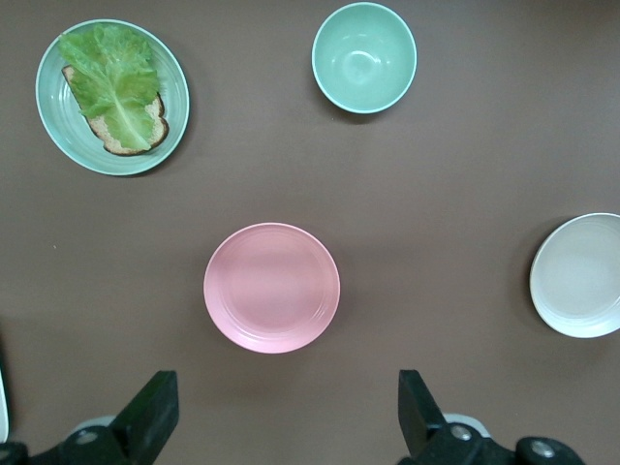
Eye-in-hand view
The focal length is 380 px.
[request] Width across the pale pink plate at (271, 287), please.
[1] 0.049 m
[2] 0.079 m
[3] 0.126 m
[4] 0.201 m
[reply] 4
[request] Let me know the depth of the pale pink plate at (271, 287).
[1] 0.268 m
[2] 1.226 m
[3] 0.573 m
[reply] 3
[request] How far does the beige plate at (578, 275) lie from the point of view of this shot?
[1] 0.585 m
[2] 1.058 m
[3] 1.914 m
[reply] 1
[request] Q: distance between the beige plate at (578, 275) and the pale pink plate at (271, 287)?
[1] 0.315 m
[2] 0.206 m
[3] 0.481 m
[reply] 3
